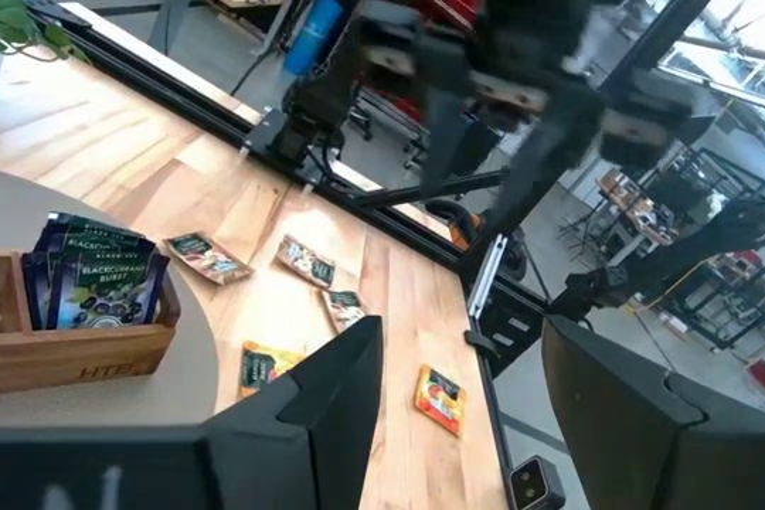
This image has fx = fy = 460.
Q: By how much, and which way, is the dark blue blackcurrant tea sachet off to the side of the gripper? Tell me briefly.
A: Should be 22.0 cm to the left.
Q: From the tips of the fingers, how far forward along the approach axis is the dark blue blackcurrant tea sachet? Tell me briefly.
A: About 17.2 cm.
